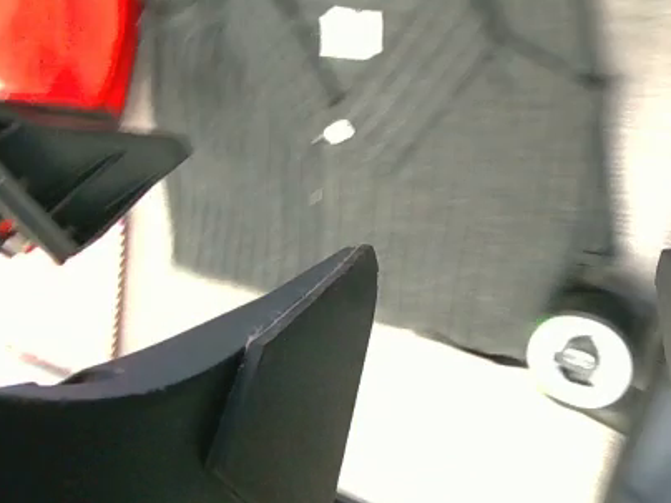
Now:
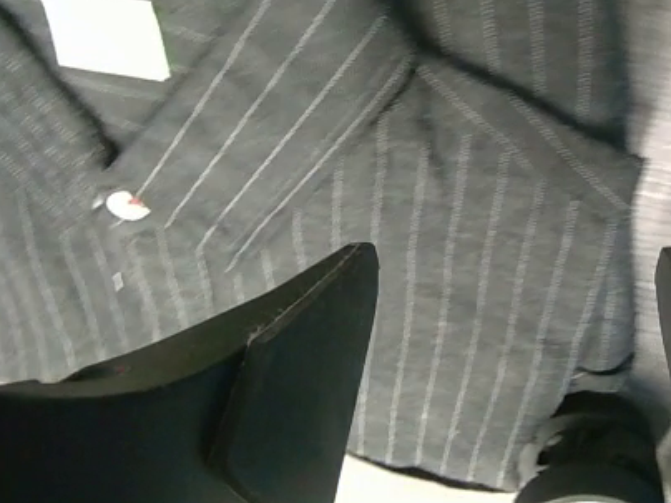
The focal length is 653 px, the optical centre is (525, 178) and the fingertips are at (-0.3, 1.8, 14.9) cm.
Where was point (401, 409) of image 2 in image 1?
[468, 289]
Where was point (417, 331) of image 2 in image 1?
[484, 223]
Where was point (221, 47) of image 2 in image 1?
[405, 33]
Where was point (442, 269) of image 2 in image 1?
[502, 176]
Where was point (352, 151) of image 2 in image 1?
[464, 92]
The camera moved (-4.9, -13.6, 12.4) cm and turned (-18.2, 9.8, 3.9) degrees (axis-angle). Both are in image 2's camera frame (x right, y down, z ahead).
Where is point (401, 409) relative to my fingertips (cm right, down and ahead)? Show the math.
In image 1: (468, 289)
Lens distortion: small
With the camera's turn undone = (468, 289) rotated by (18.2, -9.8, -3.9) degrees = (353, 87)
Shift in y = 87 − 409 = -322 px
Pixels from centre = 87 − 178 = -91 px
Depth = (focal length × move down − pixels from centre × move ahead) / shift = (653 × (-13.6) − (-91) × 12.4) / (-322) = (-8880.8 − (-1128.4)) / (-322) = -7752.4 / (-322) = 24.1 cm
Right of the camera = (x − centre x) × depth / focal length = (401 − 525) × 24.1 / 653 = -4.6 cm
Down from the camera = (y − centre y) × depth / focal length = (409 − 178) × 24.1 / 653 = 8.5 cm
Offset = (right, down, depth) − fingertips = (-4.6, 8.5, 24.1) − (-0.3, 1.8, 14.9) = (-4.3, 6.7, 9.2) cm
Between the fingers? no
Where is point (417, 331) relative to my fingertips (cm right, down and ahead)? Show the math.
In image 1: (484, 223)
Lens distortion: small
With the camera's turn undone = (484, 223) rotated by (18.2, -9.8, -3.9) degrees = (362, 17)
Shift in y = 17 − 331 = -314 px
Pixels from centre = 17 − 178 = -161 px
Depth = (focal length × move down − pixels from centre × move ahead) / shift = (653 × (-13.6) − (-161) × 12.4) / (-314) = (-8880.8 − (-1996.4)) / (-314) = -6884.4 / (-314) = 21.9 cm
Right of the camera = (x − centre x) × depth / focal length = (417 − 525) × 21.9 / 653 = -3.6 cm
Down from the camera = (y − centre y) × depth / focal length = (331 − 178) × 21.9 / 653 = 5.1 cm
Offset = (right, down, depth) − fingertips = (-3.6, 5.1, 21.9) − (-0.3, 1.8, 14.9) = (-3.3, 3.3, 7.0) cm
Between the fingers? no
